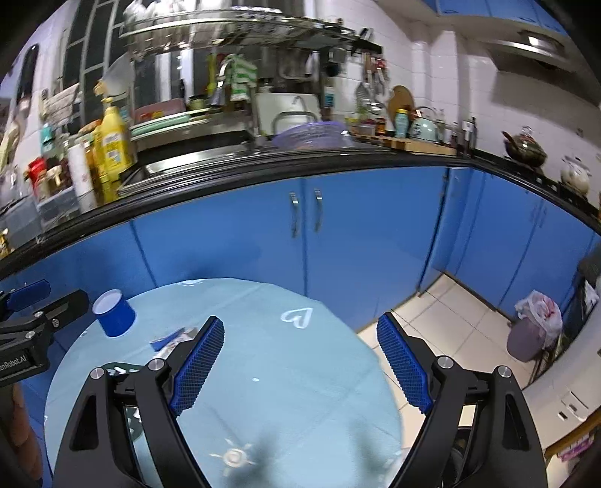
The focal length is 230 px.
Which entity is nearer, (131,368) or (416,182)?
(131,368)

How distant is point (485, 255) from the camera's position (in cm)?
102.8

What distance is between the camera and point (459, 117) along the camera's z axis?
106.6 cm

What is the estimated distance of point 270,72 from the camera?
762 millimetres

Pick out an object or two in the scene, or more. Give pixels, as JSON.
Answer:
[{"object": "plastic bag", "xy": [547, 314]}]

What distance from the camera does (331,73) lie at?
811 mm

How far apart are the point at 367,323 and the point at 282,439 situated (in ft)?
2.968

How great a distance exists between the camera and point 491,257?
99.2 cm

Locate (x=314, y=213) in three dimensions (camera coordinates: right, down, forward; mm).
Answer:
(34, -103, 556)

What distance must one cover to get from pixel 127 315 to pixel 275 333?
0.269m

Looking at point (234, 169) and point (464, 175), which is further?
point (464, 175)

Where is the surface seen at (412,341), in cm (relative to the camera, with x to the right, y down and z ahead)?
(4.8, 3.7, 8.5)

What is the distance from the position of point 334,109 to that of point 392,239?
700 mm

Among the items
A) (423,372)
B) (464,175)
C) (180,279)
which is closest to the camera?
(423,372)

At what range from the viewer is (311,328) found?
0.333 m

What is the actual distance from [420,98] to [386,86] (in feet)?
1.126

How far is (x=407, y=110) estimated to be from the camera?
3.776ft

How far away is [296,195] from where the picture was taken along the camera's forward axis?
508mm
